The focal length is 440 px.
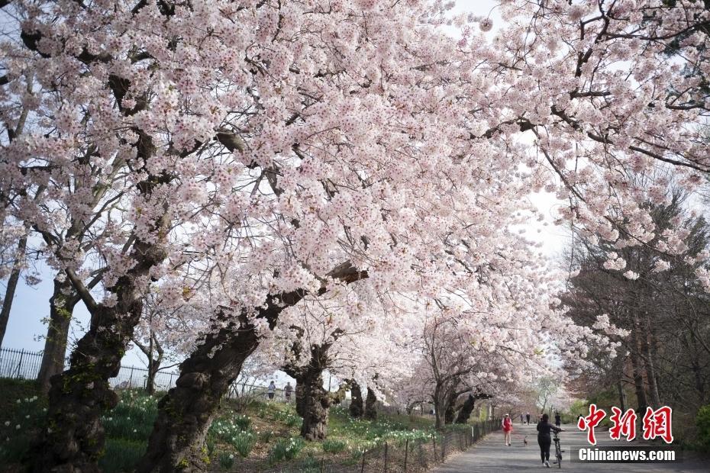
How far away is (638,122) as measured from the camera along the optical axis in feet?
21.1

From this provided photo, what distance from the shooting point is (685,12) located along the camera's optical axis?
20.8 ft

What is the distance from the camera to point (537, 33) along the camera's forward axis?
6.83 meters

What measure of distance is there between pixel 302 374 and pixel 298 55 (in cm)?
1134

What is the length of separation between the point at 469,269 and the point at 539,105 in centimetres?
331

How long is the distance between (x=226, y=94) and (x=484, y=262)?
19.3 ft

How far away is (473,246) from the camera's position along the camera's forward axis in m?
7.52

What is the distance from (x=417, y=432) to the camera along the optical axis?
15.6 metres

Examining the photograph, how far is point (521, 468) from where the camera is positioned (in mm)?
11797

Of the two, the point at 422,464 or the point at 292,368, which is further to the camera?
the point at 292,368

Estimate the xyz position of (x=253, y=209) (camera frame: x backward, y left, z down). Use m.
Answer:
(-3.88, 0.90, -0.24)

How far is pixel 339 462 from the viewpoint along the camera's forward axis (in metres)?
9.08

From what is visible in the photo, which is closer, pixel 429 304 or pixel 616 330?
pixel 429 304

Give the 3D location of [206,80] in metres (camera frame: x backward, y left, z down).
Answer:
(-4.39, 1.49, -1.57)

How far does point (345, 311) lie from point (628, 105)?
531 centimetres

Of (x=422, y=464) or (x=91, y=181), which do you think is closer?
(x=91, y=181)

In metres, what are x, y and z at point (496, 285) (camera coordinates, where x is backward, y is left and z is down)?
(-9.38, -3.04, 1.06)

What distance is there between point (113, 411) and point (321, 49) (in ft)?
29.5

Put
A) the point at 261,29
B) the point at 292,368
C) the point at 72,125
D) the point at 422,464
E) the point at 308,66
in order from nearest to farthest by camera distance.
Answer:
1. the point at 72,125
2. the point at 261,29
3. the point at 308,66
4. the point at 422,464
5. the point at 292,368

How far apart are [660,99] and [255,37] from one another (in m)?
6.41

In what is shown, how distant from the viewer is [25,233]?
6465mm

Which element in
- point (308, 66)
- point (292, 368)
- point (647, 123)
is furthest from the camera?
point (292, 368)

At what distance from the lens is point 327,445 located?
9664mm
